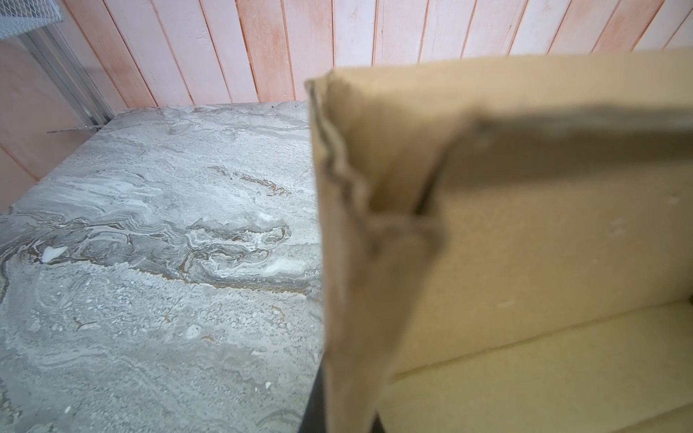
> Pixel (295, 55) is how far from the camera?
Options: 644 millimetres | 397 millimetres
397 millimetres
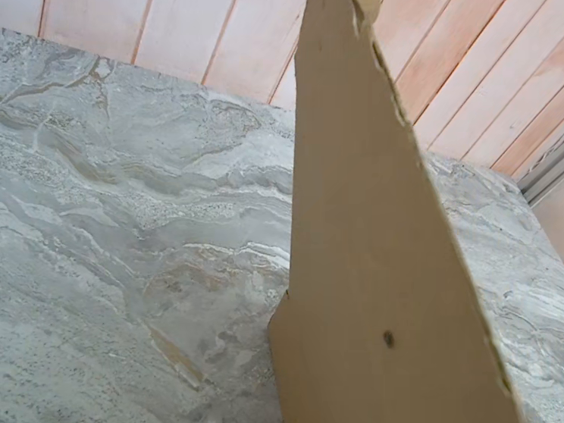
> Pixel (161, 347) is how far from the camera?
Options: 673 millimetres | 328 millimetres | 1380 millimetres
328 millimetres
